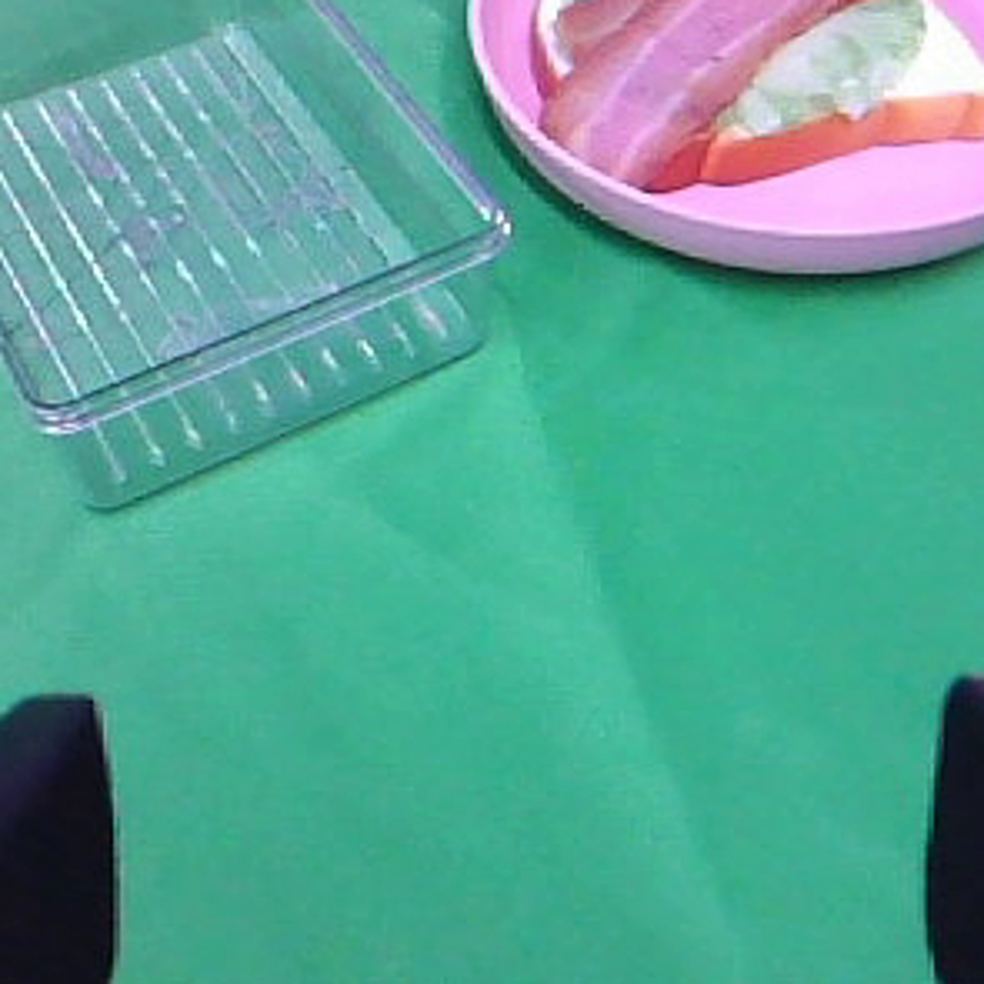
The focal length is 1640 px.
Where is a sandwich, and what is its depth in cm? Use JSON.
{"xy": [762, 35], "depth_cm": 51.4}
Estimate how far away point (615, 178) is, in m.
0.491
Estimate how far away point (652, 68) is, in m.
0.504
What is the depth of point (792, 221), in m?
0.500
